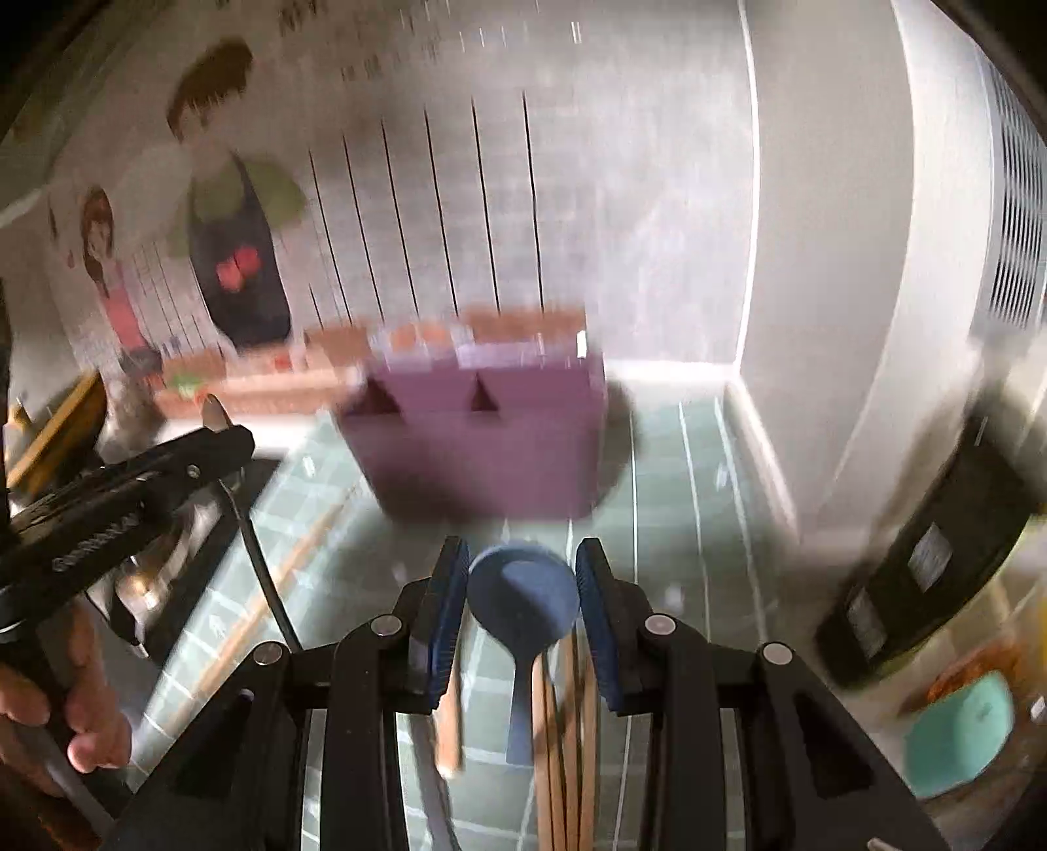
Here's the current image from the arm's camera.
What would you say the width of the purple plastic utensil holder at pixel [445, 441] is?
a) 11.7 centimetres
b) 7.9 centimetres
a) 11.7 centimetres

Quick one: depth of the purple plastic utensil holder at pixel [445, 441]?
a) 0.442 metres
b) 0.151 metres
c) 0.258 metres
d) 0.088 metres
c) 0.258 metres

